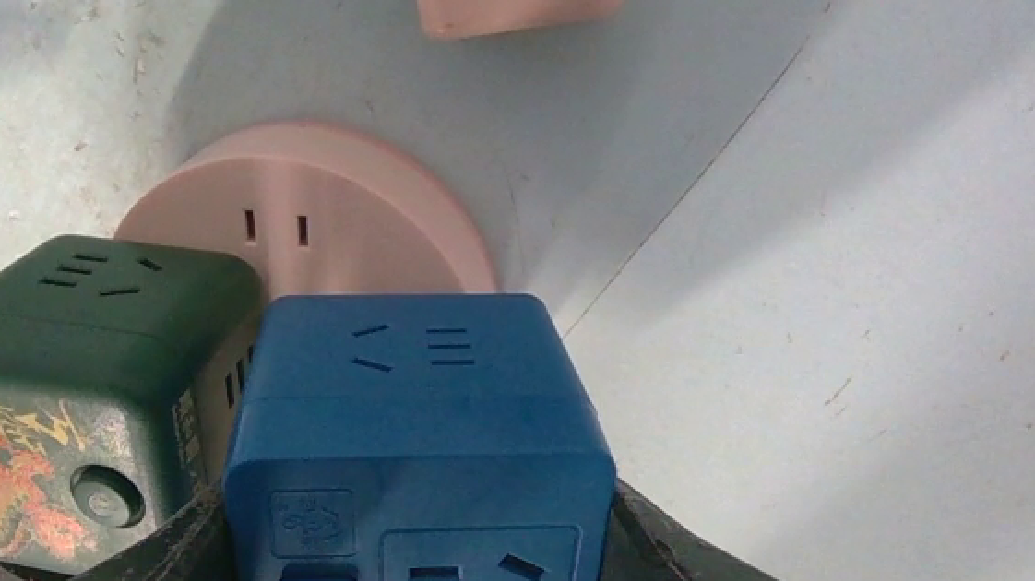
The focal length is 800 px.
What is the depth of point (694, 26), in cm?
17.0
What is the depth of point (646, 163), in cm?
18.7
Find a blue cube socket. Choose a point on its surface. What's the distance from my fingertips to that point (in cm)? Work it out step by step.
Where the fingertips would meet: pixel (421, 487), depth ≈ 14.9 cm
Blue cube socket: pixel (421, 473), depth ≈ 11.4 cm
Forward = object depth − fingertip depth = 11.4 − 14.9 = -3.5 cm
Right of the fingertips ≈ 0.0 cm
Down from the fingertips ≈ -0.6 cm
Straight-line distance = √(forward² + right² + down²) = √((-3.5)² + 0.0² + (-0.6)²) = 3.6 cm
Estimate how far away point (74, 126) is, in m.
0.21
